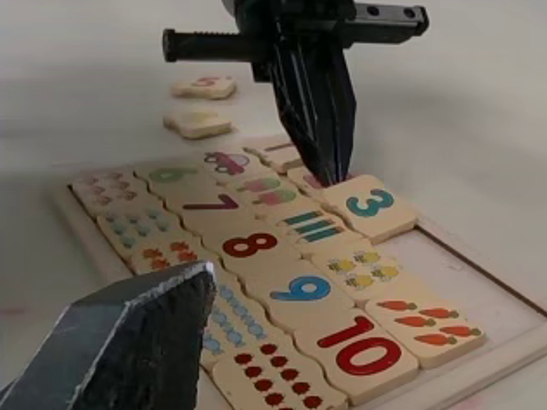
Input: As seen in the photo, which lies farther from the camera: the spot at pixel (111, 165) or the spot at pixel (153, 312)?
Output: spot at pixel (111, 165)
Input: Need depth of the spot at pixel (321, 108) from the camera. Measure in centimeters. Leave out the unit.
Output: 30.6
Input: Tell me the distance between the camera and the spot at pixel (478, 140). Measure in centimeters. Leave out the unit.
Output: 37.1
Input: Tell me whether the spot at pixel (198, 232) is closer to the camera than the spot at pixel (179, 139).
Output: yes
